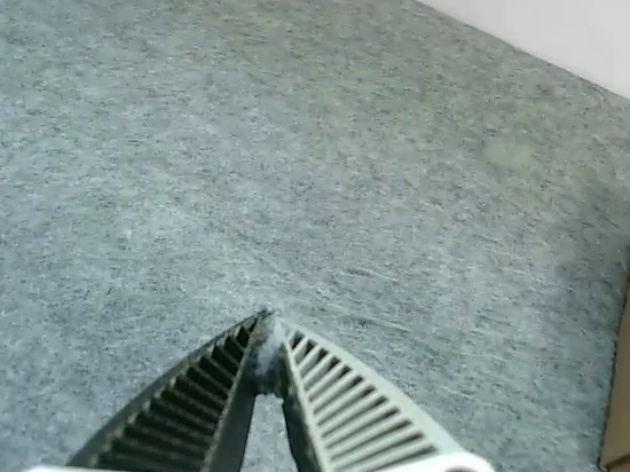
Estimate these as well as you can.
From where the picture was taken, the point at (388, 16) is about 38.5 cm away.
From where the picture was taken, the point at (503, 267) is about 25.5 cm away.
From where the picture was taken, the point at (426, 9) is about 40.1 cm away.
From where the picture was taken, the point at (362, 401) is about 9.6 cm away.
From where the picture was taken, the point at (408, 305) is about 23.1 cm away.
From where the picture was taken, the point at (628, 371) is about 21.8 cm away.
